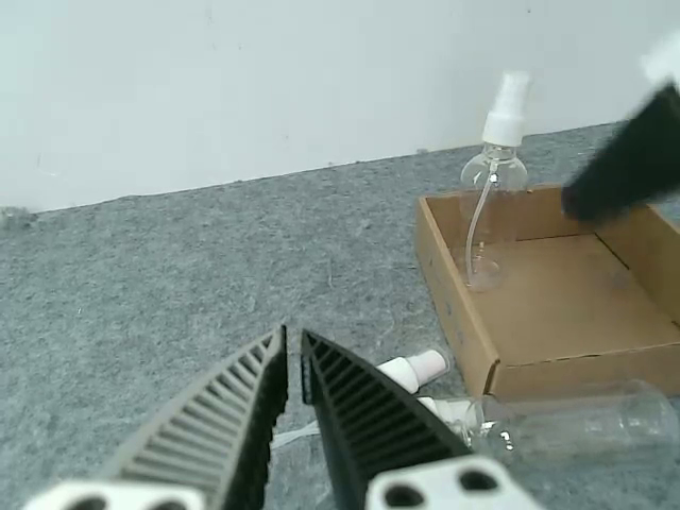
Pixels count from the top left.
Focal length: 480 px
Operator: Need the camera-distance difference: the spot at (16, 104) minus the cardboard box seen at (500, 368). Report lengths in centimeters.
Robot: Approximately 21.7 cm
Operator: Which is closest to the camera between the spot at (189, 91) and the spot at (551, 277)?
Robot: The spot at (551, 277)
Operator: What depth would a depth sensor at the camera report for the spot at (223, 424) in centimeters?
Robot: Approximately 9.1 cm
Operator: Compute the norm of the vector from the spot at (293, 149) to the cardboard box seen at (500, 368). Report lengths in centimeters.
Robot: Approximately 37.8 cm
Operator: Depth to the spot at (293, 149), please. Report lengths in centimeters.
Robot: Approximately 56.3 cm
